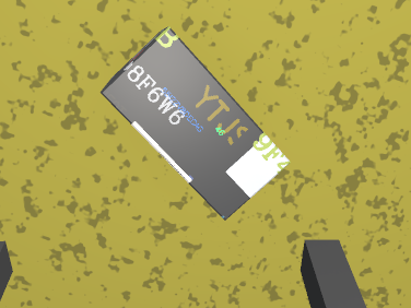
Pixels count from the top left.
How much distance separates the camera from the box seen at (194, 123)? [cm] 21.7
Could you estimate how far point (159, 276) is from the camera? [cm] 32.4
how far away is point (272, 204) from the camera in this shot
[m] 0.322
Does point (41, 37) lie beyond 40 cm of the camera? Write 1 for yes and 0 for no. 0
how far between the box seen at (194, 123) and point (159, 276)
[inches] 5.7
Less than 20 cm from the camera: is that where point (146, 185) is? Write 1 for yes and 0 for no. 0
